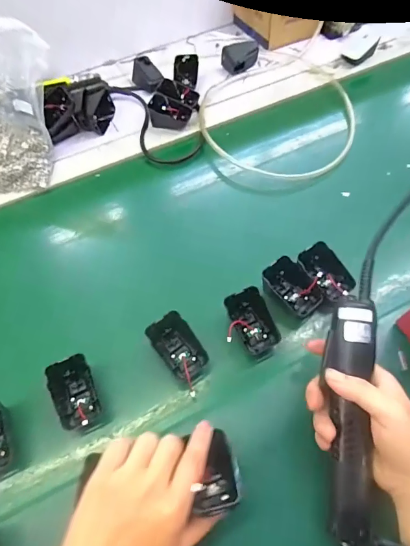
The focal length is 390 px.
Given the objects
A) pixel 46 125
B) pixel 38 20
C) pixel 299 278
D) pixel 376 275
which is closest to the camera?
pixel 299 278

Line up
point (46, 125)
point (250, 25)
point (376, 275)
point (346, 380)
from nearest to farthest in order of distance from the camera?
point (346, 380), point (46, 125), point (376, 275), point (250, 25)

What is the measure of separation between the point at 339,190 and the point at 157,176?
11.13 inches

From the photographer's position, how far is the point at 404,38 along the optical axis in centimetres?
71.6

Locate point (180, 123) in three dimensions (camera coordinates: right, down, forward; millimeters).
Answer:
(-41, -244, 629)

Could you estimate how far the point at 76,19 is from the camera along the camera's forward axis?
91.9 cm

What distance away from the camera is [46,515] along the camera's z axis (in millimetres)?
377

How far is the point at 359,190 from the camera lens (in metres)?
0.555

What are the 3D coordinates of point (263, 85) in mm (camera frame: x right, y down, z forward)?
(106, -339, 697)

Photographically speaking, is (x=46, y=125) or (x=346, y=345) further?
(x=46, y=125)

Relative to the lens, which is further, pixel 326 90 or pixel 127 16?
pixel 127 16

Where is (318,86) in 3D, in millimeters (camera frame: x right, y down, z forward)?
(200, -327, 677)

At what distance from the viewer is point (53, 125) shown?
0.600 meters

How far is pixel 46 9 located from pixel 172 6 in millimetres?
324

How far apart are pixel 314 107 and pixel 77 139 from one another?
0.402 m

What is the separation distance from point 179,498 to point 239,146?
49.7 centimetres

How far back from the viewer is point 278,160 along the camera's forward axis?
60.4 cm

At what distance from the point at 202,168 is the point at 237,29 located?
1.268 feet

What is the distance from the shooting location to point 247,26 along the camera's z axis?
0.791 m

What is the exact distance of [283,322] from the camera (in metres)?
0.460

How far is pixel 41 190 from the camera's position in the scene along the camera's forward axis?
1.909 ft

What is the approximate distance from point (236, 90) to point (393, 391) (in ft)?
1.854

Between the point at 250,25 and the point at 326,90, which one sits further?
the point at 250,25
